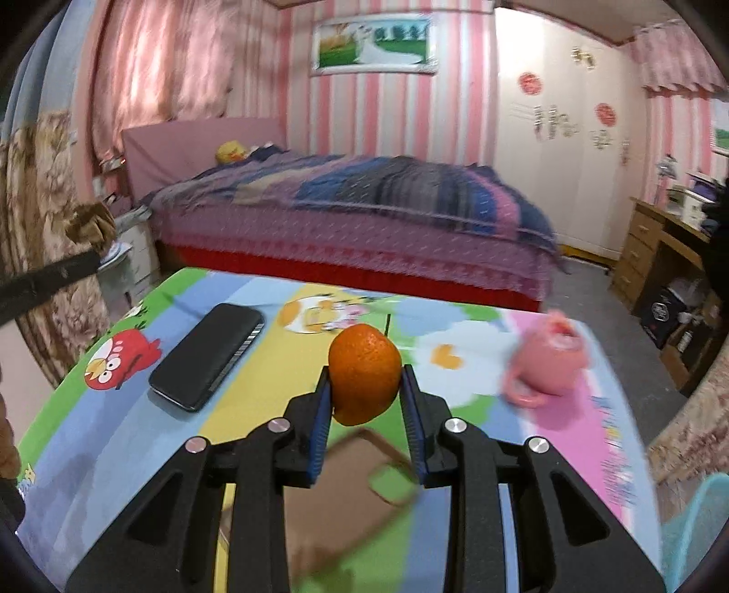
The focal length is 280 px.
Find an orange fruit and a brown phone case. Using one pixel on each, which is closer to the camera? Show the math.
Orange fruit: at (365, 363), depth ≈ 10.8 cm
Brown phone case: at (330, 517), depth ≈ 14.9 cm
Compare the depths: 10.8 < 14.9
Closer to the camera: orange fruit
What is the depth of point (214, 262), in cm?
127.1
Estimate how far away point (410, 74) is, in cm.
208.9
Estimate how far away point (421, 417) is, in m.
0.081
